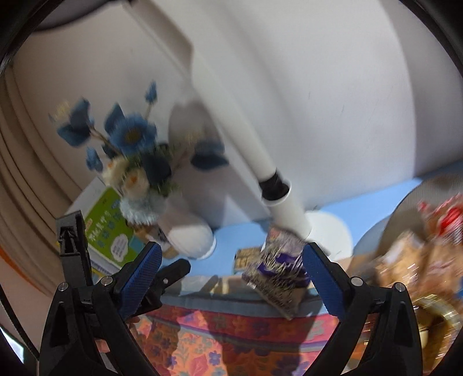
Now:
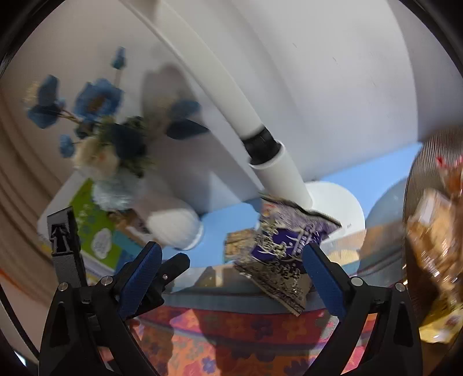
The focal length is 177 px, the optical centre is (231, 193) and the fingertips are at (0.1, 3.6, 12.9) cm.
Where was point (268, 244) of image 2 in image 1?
[271, 263]
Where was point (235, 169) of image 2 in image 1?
[248, 195]
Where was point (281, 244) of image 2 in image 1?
[282, 264]
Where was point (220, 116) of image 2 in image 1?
[239, 156]
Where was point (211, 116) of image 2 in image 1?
[231, 151]
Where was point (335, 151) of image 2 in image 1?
[336, 186]
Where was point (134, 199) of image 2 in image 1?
[159, 216]
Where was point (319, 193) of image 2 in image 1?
[318, 221]
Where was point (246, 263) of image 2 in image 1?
[253, 276]
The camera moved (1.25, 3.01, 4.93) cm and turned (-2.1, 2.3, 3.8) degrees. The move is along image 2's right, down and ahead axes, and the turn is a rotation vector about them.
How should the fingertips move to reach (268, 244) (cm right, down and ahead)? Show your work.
In image 1: (271, 263)
Lens distortion: small
With the camera's turn undone = (271, 263) rotated by (2.1, -2.3, -3.8) degrees = (267, 253)
Shift in y = 253 - 244 = 9 px, too small to triangulate
Depth by eye ≈ 19.1 cm
Right of the camera ≈ 4.1 cm
Down from the camera ≈ 5.9 cm
From the fingertips = (right, down, depth) - fingertips = (4.1, 5.9, 19.1) - (0.1, 3.6, 12.9) = (4.0, 2.3, 6.2) cm
Between the fingers? no
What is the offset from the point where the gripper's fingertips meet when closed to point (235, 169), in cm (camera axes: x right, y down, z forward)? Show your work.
In image 1: (248, 195)
Lens distortion: small
With the camera's turn undone = (248, 195) rotated by (2.1, -2.3, -3.8) degrees = (241, 188)
Shift in y = 188 - 169 = 19 px
Pixels from centre = 188 - 193 = -5 px
Depth = (focal length * move down - pixels from centre * move ahead) / shift = (177 * 3.01 - (-5) * 4.93) / 19 = (532.77 - (-24.65)) / 19 = 557.42 / 19 = 29.3 cm
Right of the camera = (x - centre x) * depth / focal length = (235 - 231) * 29.3 / 177 = 0.7 cm
Down from the camera = (y - centre y) * depth / focal length = (169 - 193) * 29.3 / 177 = -4.0 cm
From the fingertips = (right, down, depth) - fingertips = (0.7, -4.0, 29.3) - (0.1, 3.6, 12.9) = (0.6, -7.6, 16.4) cm
Between the fingers? no
